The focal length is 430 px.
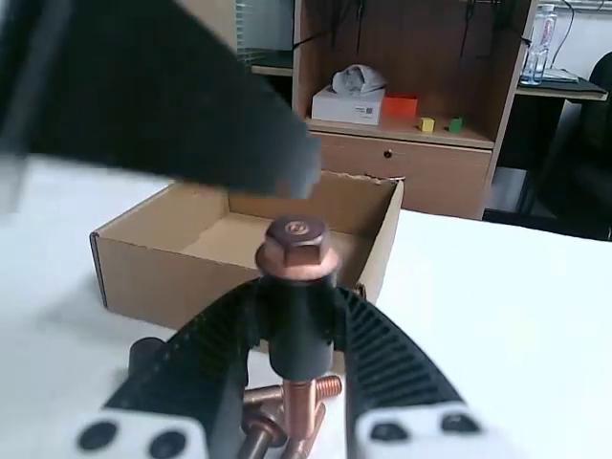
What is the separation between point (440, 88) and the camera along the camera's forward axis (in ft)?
4.143

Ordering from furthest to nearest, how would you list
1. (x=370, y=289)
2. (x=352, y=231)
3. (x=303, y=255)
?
(x=352, y=231)
(x=370, y=289)
(x=303, y=255)

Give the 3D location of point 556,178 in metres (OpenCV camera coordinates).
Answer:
(0.925, -0.198, 1.659)

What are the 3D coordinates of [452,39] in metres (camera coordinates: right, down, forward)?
(0.381, -0.525, 1.194)

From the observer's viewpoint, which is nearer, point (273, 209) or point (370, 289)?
point (370, 289)

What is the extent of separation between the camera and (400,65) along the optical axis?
1.268 metres

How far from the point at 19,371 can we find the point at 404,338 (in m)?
0.197

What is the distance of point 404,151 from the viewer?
109.9 centimetres

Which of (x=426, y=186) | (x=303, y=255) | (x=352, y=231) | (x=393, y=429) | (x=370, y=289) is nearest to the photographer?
(x=393, y=429)

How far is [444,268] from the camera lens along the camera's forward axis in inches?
13.10

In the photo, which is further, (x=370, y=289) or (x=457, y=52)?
(x=457, y=52)

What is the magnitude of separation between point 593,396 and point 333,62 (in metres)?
1.248

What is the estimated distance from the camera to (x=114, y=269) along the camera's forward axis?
244 millimetres

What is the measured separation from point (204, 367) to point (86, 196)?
1.242ft

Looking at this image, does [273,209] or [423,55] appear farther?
[423,55]

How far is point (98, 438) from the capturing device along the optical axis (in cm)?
7.1

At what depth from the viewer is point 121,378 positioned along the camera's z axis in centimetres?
21.2

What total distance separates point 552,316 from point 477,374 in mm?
88

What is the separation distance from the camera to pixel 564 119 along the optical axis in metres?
1.565

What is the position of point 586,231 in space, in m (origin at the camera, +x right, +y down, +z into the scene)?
(0.952, 0.007, 1.513)

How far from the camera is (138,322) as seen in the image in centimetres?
25.2

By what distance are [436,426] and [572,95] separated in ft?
4.614

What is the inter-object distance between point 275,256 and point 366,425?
51 millimetres
